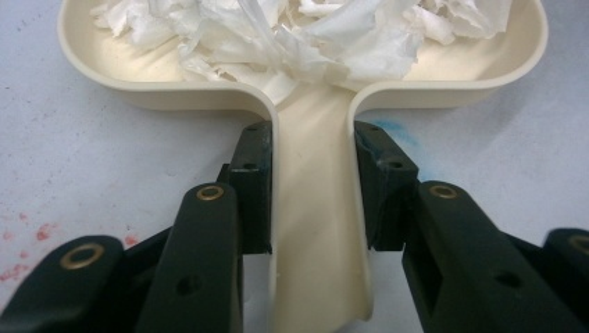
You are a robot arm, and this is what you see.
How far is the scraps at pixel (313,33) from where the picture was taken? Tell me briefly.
It's 0.094 metres away.
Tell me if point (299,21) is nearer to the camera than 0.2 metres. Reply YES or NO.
YES
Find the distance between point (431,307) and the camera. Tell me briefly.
Somewhere near 0.067 metres.
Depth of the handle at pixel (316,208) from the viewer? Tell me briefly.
Its depth is about 0.097 metres.
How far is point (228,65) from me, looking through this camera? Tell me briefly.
About 0.105 metres.
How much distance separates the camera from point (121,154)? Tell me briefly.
I'd say 0.120 metres.
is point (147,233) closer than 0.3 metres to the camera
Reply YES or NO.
YES
